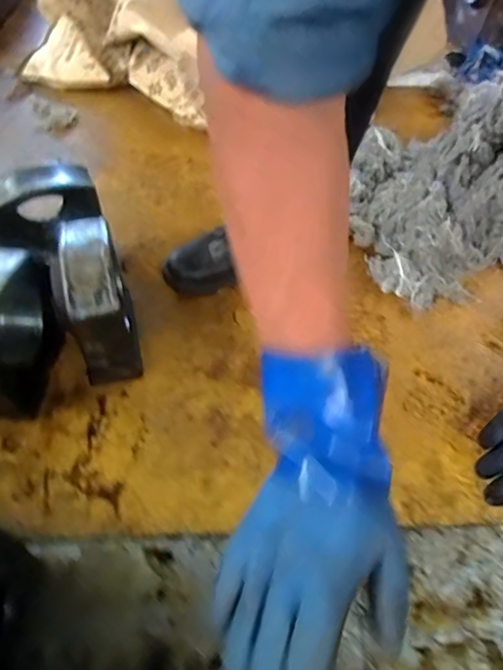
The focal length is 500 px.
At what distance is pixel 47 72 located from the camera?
1152mm

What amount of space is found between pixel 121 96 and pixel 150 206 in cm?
37.5

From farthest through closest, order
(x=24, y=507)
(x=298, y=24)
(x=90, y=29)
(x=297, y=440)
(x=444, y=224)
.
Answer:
1. (x=90, y=29)
2. (x=444, y=224)
3. (x=24, y=507)
4. (x=297, y=440)
5. (x=298, y=24)

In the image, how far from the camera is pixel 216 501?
0.628m

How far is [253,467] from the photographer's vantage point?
655mm

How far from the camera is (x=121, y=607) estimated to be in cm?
56.8

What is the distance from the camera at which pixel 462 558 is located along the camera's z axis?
2.043 ft

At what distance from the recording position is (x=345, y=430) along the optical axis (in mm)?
331

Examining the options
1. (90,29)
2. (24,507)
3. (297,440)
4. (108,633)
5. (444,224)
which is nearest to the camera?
(297,440)

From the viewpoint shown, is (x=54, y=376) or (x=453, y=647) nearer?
(x=453, y=647)

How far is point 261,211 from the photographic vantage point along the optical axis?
0.276 metres

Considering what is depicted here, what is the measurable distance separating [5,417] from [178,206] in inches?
19.21

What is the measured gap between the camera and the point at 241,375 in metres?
0.745

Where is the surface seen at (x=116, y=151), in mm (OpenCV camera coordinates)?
(-284, -386, 1037)

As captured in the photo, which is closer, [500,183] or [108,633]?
[108,633]

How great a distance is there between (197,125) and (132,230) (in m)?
0.309

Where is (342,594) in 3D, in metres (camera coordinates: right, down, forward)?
(0.056, 0.160, 0.312)

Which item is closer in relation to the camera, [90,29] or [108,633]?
[108,633]

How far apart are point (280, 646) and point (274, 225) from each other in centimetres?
25.7

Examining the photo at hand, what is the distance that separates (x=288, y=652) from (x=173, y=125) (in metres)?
1.027

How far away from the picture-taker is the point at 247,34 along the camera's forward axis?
0.715ft

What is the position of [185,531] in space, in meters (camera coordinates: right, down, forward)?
(-0.079, 0.235, 0.605)

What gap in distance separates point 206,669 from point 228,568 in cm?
26.9
